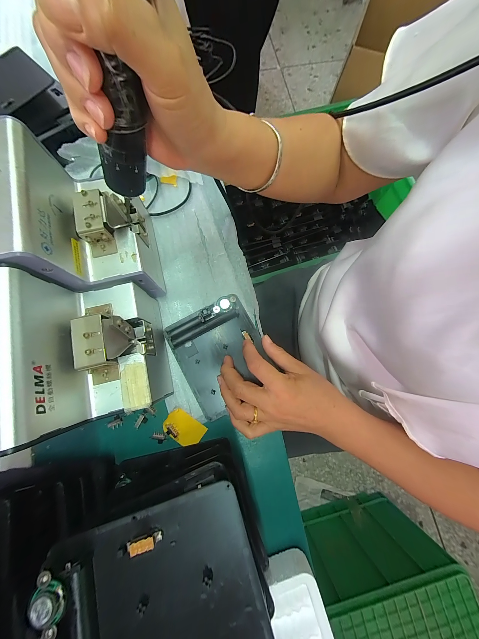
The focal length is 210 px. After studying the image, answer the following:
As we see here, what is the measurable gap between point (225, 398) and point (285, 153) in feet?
0.907

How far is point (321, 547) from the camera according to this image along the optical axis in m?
0.727

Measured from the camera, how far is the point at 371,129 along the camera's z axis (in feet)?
0.723

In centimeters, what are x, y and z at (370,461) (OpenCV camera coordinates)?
(14.9, 16.1, 24.1)

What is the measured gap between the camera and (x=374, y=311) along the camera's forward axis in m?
0.223

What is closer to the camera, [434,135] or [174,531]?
[174,531]

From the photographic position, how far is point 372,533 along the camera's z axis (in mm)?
752

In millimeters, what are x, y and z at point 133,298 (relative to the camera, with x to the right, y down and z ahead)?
(-107, -21, 214)

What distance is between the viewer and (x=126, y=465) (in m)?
0.246

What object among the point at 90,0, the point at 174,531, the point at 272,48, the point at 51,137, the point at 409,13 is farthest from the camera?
the point at 272,48

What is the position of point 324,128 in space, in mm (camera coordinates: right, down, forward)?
(93, -211, 234)

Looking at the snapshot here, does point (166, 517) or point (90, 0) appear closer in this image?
point (90, 0)

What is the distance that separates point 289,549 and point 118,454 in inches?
8.78

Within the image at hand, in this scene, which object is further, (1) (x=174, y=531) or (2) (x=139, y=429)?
(2) (x=139, y=429)

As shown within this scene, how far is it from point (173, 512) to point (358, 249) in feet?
1.341

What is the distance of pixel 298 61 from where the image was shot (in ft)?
4.488

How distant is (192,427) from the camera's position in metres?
0.263

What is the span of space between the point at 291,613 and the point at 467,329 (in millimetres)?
308

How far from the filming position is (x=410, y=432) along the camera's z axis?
0.719 ft

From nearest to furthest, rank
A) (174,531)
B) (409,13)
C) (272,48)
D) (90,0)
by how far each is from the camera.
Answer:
(90,0), (174,531), (409,13), (272,48)

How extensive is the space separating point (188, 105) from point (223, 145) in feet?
0.162

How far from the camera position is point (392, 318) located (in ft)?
0.643

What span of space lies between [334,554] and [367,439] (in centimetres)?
81.6
